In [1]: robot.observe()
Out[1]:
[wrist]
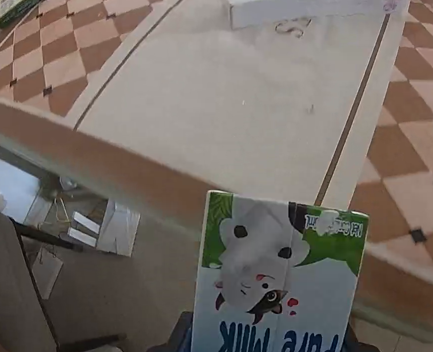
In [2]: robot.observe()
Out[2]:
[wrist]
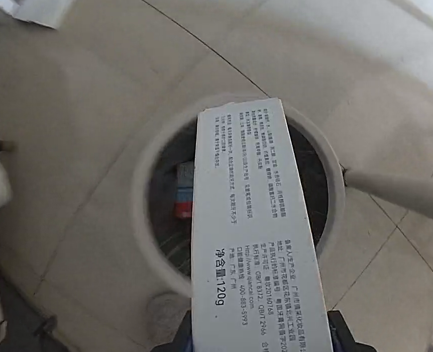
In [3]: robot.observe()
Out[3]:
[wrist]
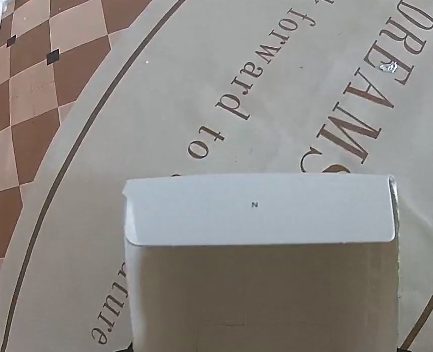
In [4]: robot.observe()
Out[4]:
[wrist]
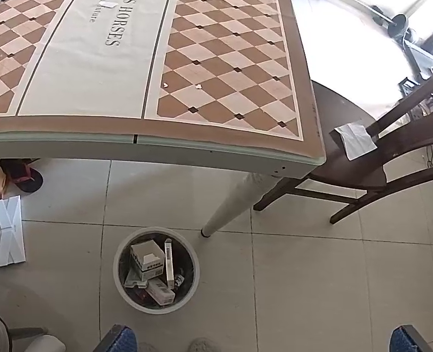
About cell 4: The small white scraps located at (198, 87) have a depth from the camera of 21 inches.
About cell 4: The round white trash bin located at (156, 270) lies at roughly 34 inches from the camera.
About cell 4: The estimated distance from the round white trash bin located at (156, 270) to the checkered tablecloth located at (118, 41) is 25 inches.
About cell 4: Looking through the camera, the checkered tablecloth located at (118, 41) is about 21 inches away.
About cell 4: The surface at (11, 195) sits 42 inches from the camera.
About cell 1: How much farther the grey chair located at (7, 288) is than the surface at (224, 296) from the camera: 17 inches.
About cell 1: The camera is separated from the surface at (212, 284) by 3 inches.
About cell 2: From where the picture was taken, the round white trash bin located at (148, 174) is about 13 inches away.
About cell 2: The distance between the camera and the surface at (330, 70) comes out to 24 inches.
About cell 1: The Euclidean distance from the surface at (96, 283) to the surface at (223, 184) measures 36 inches.
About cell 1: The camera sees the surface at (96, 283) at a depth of 37 inches.
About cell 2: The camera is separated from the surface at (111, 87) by 23 inches.
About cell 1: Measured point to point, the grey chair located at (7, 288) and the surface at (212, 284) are 26 inches apart.
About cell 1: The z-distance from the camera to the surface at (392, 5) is 11 inches.
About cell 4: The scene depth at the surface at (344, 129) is 42 inches.
